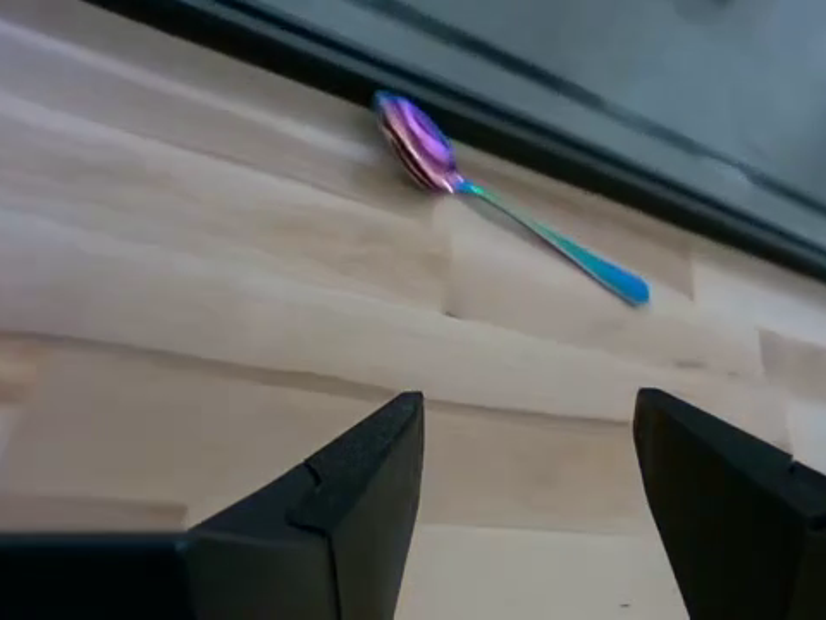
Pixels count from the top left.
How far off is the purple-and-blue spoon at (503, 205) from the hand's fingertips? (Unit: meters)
0.192 meters.

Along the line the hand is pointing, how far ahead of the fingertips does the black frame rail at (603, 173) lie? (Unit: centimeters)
22.5 centimeters.

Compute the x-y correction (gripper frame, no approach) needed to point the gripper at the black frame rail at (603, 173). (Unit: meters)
Right: 0.057 meters and up: 0.024 meters.

